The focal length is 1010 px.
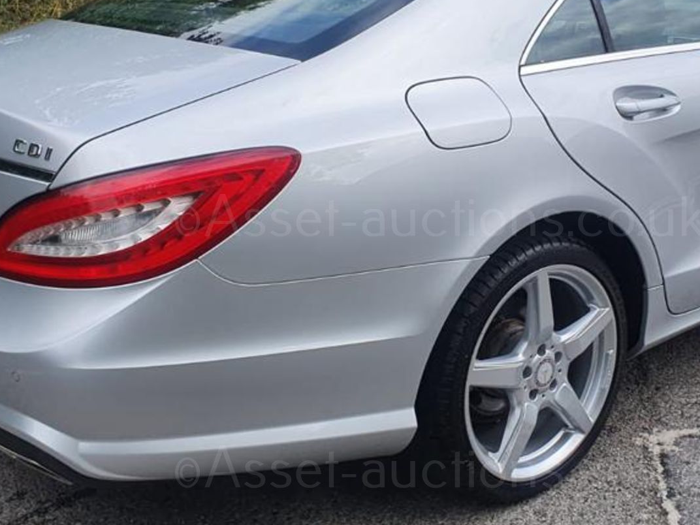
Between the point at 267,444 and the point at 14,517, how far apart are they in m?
0.89

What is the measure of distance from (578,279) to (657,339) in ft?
1.45

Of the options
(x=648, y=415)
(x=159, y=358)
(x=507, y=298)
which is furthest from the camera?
(x=648, y=415)

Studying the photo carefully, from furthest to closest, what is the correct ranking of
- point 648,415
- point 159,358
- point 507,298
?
point 648,415 > point 507,298 > point 159,358

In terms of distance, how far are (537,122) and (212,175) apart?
0.84 m

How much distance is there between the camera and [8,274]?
211 centimetres

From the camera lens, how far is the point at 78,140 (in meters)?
2.03

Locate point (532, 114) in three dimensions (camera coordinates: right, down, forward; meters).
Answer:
(0.44, -0.36, 2.42)

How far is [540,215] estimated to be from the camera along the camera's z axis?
7.87 ft

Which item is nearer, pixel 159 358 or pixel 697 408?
pixel 159 358

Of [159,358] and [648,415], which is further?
[648,415]

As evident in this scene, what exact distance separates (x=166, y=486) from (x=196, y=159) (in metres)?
1.15

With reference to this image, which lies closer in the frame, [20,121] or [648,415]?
[20,121]

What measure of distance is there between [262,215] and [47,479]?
1239 millimetres

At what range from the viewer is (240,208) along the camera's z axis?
2.03 m

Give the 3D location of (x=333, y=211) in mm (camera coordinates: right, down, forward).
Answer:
(-33, -105, 2104)

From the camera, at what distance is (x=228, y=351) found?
2.08 meters

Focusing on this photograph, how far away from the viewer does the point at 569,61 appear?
2.58 metres

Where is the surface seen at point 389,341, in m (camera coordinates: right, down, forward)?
(0.09, 0.17, 2.23)

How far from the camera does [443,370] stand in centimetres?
235

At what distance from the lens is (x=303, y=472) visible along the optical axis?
288 cm

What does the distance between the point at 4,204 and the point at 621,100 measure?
5.02 ft

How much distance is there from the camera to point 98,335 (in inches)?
78.7
